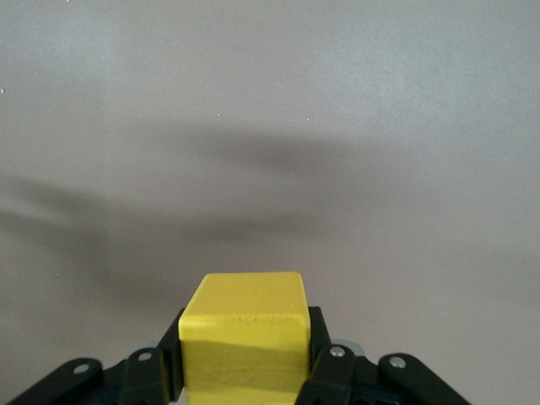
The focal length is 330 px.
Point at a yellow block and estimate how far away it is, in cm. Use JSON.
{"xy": [245, 331], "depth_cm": 12.0}
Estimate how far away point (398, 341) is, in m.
0.409
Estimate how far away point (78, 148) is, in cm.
42.9
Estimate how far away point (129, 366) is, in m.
0.108
